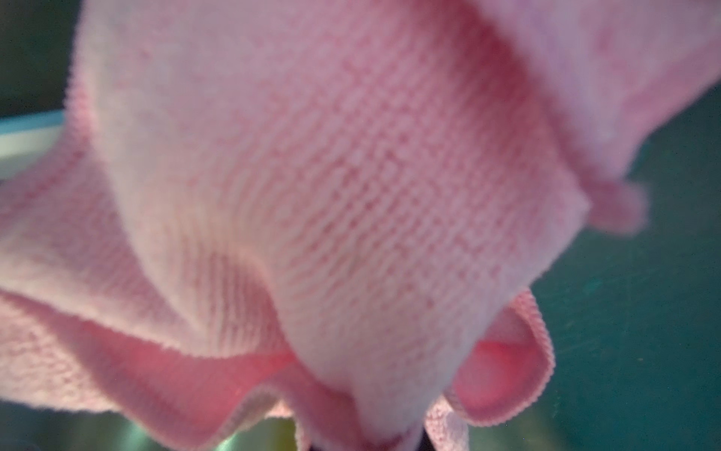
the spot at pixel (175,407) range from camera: 6.6 cm
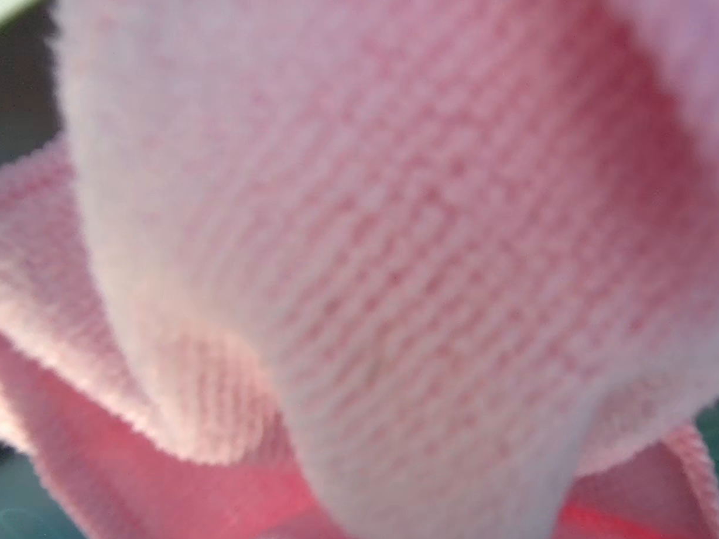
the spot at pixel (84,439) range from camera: 7.8 cm
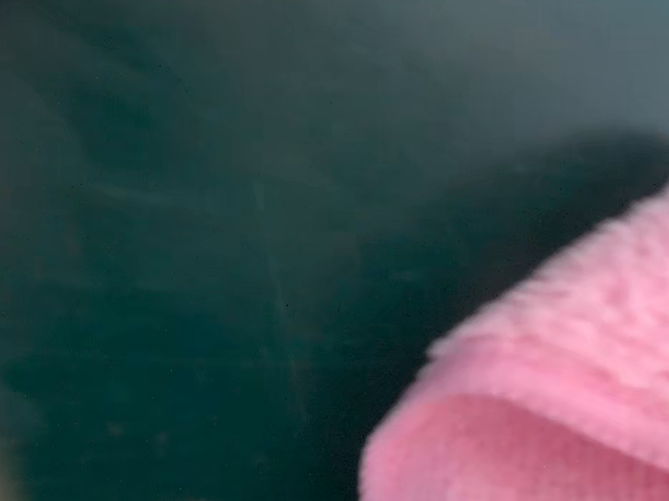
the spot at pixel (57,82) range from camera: 5.4 cm
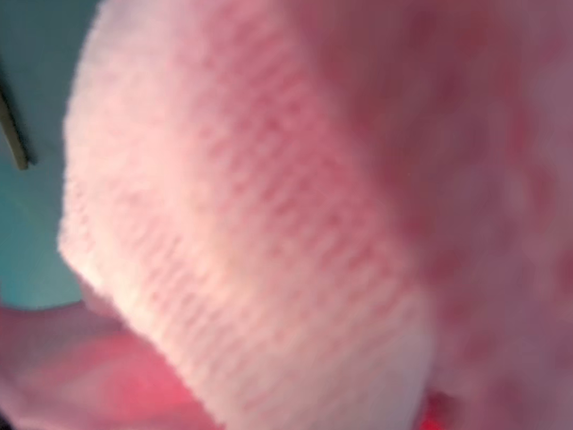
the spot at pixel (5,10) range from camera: 11.3 cm
